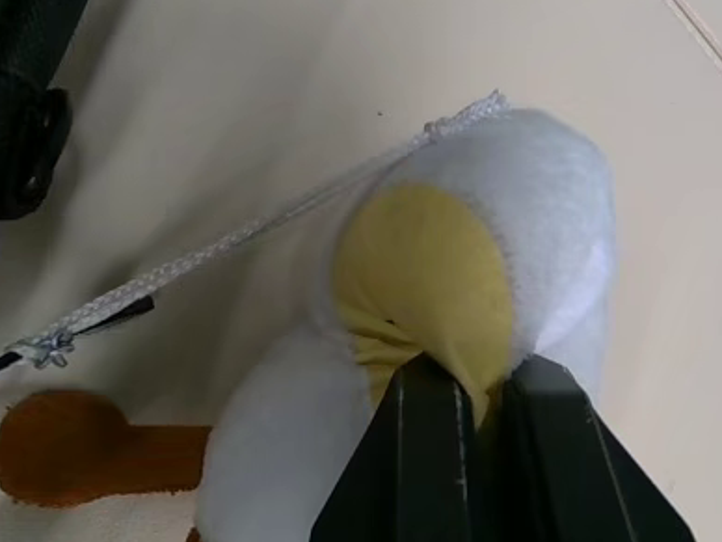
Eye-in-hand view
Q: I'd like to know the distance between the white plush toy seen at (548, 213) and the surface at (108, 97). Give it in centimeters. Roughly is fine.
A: 9 cm
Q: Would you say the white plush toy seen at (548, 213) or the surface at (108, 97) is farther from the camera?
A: the surface at (108, 97)
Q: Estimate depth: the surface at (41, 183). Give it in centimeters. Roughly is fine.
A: 12 cm
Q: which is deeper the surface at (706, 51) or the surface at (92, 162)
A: the surface at (706, 51)
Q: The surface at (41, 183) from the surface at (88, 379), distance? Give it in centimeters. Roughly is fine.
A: 4 cm
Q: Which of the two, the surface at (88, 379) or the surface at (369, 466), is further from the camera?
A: the surface at (88, 379)
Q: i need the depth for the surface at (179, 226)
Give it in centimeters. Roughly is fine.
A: 14 cm
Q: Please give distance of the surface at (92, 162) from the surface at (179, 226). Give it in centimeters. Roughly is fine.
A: 2 cm
